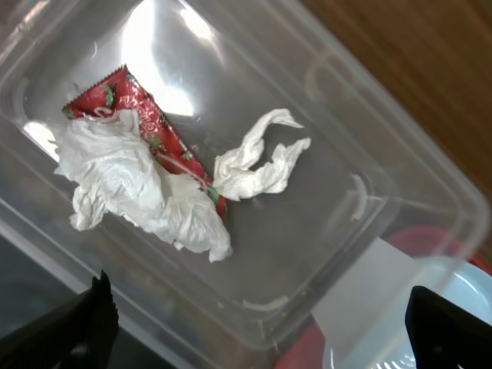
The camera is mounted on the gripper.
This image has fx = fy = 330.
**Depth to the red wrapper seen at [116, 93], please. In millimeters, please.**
approximately 239 millimeters

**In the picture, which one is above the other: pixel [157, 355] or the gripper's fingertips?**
the gripper's fingertips

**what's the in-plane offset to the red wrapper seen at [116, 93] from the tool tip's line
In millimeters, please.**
left by 105 millimeters; up by 26 millimeters

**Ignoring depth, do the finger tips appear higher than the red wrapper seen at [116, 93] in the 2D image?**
no

